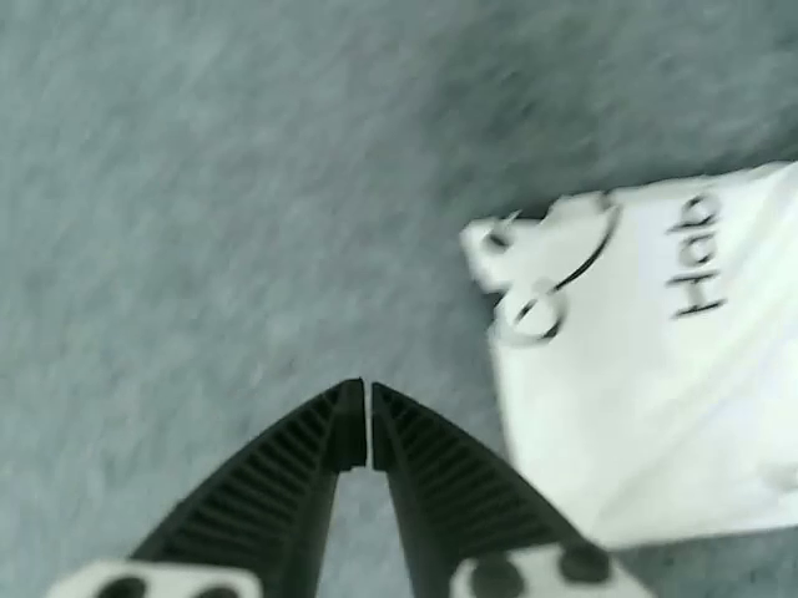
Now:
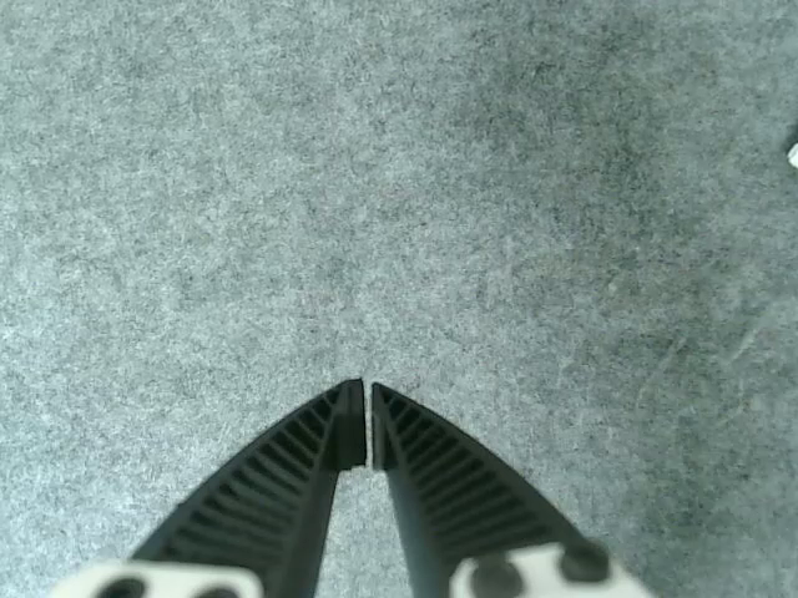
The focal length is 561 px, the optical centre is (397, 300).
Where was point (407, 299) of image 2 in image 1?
hidden
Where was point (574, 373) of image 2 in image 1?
hidden
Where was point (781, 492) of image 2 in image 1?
[708, 574]
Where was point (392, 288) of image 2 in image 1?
hidden
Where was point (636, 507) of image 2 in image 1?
out of view
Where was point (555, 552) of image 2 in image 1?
on the gripper
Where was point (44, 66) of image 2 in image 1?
out of view
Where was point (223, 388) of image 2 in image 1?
hidden
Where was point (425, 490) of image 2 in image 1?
on the gripper
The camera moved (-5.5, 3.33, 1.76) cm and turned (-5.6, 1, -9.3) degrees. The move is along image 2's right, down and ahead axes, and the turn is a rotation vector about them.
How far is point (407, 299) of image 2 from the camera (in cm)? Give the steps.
Same point in image 1: hidden, so can't triangulate
Depth by eye ~ 25.4 cm
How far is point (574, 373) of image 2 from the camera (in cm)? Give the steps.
Same point in image 1: hidden, so can't triangulate
Depth by eye ~ 25.1 cm
